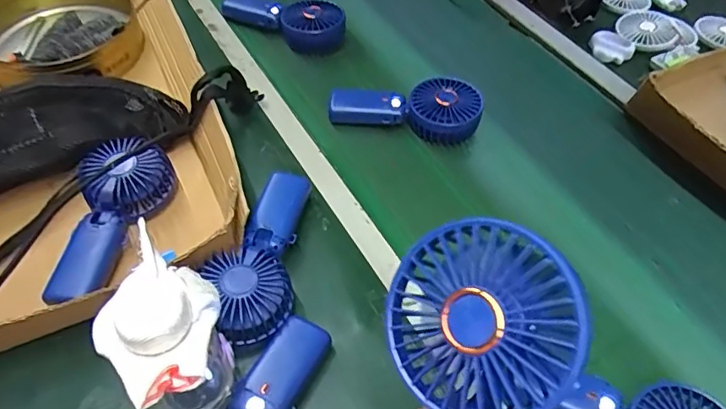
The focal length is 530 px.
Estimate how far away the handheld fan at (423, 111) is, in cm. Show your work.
Opposite edges: (332, 89), (481, 118)
Real span ≈ 18.9 cm
Apparent span = √((481 − 332)² + (118 − 89)²) = 152 px
Depth = focal length × real span ÷ apparent span = 530 × 18.9 ÷ 152 = 65.9 cm
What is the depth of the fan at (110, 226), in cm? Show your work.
Opposite edges: (157, 146), (42, 299)
Real span ≈ 18.3 cm
Apparent span = √((157 − 42)² + (299 − 146)²) = 191 px
Depth = focal length × real span ÷ apparent span = 530 × 18.3 ÷ 191 = 50.8 cm
